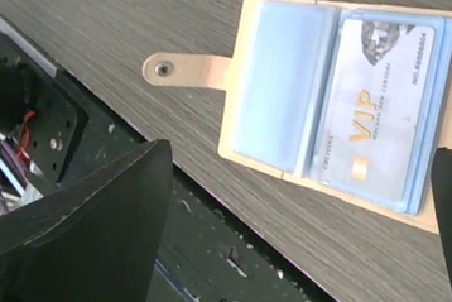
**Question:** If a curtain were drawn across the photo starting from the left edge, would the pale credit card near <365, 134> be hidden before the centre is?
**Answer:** no

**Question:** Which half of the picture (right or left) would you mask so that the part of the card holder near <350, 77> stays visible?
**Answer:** left

